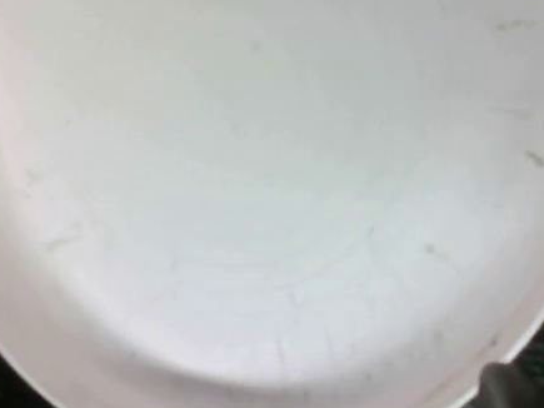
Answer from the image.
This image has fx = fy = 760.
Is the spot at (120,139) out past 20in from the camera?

no

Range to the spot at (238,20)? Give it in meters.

0.196

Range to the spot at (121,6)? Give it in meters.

0.209

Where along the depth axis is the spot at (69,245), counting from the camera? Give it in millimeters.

226

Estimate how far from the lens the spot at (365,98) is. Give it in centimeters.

18.6

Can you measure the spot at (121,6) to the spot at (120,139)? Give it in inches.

1.4

